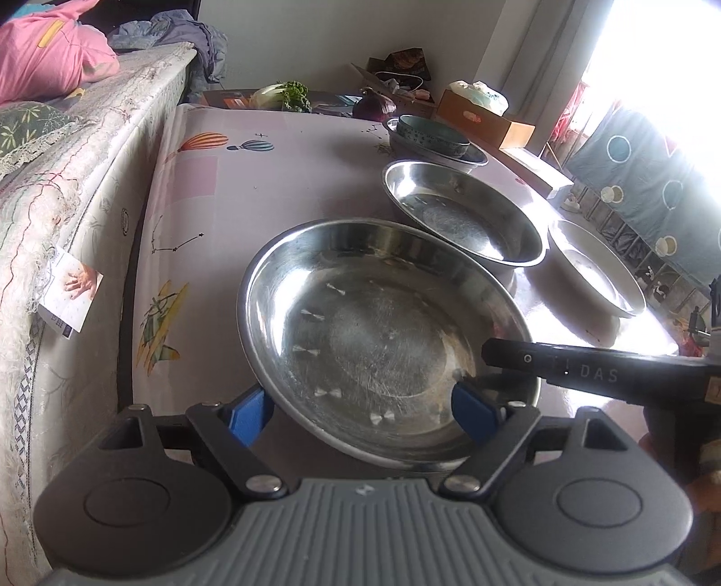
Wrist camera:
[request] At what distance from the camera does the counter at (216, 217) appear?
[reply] 27.3 centimetres or so.
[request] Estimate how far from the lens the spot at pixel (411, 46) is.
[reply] Close to 156.9 centimetres.
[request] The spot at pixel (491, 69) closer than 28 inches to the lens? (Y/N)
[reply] N
